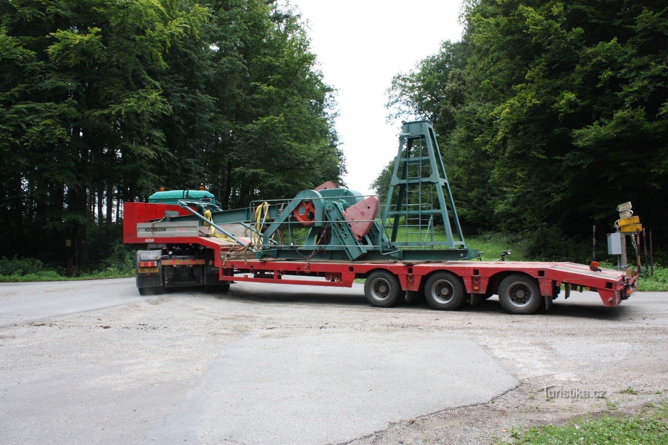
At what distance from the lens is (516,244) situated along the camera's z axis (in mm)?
25359

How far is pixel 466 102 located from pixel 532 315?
2780 cm

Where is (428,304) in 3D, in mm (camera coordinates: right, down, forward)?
(2156, 1884, 11141)

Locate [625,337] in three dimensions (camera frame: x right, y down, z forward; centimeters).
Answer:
(438, 173, 732)

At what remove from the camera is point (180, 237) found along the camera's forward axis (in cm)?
1398

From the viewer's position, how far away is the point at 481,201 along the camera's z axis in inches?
1567

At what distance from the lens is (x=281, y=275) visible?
40.8 feet

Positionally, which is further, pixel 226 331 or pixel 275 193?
pixel 275 193

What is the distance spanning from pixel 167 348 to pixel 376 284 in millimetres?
5189

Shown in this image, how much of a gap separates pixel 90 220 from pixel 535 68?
2058cm

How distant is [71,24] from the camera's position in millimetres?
22531

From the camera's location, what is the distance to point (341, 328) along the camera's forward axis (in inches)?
332

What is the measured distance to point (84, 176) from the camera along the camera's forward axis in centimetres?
2303

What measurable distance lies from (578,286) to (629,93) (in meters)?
10.9

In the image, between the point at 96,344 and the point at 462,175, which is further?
the point at 462,175

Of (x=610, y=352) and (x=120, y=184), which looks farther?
(x=120, y=184)

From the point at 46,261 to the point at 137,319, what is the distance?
732 inches

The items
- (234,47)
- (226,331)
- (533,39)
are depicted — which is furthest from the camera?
(234,47)

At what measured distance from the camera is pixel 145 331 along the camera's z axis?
27.8 ft

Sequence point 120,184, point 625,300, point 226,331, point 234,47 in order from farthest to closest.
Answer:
point 234,47 > point 120,184 > point 625,300 > point 226,331

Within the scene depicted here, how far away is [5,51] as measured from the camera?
64.6 feet

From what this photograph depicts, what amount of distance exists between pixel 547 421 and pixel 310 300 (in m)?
8.50

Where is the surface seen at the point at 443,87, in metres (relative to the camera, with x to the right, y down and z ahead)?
(11.07, -13.67, 49.34)
